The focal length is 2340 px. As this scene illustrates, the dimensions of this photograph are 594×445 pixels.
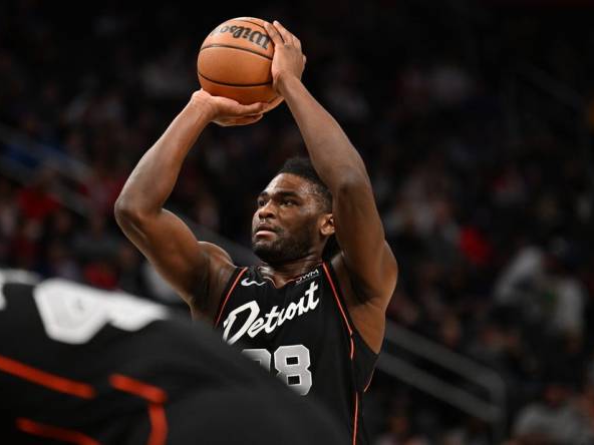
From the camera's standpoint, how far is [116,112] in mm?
27187

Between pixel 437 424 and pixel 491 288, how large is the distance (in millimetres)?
4695

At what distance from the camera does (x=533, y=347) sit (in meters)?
23.5

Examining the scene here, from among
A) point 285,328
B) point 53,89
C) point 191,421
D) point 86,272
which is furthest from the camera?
point 53,89

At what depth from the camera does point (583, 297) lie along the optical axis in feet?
85.7

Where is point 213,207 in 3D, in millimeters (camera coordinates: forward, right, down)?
(23822, -852, -148)

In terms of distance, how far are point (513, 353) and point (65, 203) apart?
4682 millimetres

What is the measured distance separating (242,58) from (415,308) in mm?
14169

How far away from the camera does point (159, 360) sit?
5.08 metres

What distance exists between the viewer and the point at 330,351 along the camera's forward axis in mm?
8392

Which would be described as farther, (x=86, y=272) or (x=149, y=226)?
(x=86, y=272)

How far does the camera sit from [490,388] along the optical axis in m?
21.5

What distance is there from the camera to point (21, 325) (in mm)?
5105

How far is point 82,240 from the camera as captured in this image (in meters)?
21.9

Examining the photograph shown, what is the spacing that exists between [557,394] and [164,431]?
15.1 meters

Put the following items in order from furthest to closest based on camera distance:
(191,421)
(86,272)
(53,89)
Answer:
(53,89), (86,272), (191,421)

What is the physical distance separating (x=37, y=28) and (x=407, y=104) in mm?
5743

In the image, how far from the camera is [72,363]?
5039mm

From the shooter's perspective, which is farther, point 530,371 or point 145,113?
point 145,113

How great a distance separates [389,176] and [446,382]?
687 cm

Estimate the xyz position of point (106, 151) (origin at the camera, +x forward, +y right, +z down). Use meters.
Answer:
(24.50, -1.99, -0.74)

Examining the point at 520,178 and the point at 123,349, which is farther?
the point at 520,178

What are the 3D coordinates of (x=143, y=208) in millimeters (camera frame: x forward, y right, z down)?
(8652, -566, -50)
